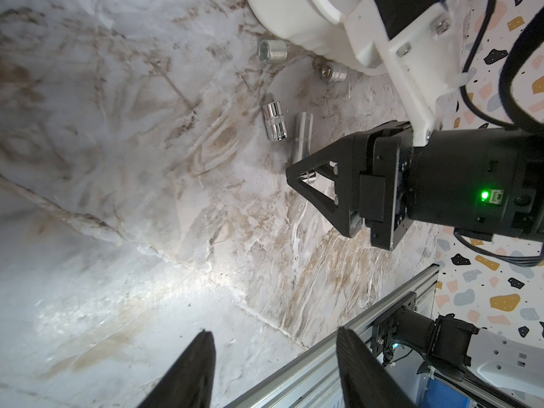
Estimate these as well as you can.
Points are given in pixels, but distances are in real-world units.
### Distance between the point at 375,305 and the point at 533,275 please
45.2cm

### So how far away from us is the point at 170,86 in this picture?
15.3cm

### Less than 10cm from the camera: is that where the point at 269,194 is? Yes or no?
no

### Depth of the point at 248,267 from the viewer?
20.9cm

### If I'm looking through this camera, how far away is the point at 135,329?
15.5cm

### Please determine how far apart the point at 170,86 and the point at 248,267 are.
14.5cm

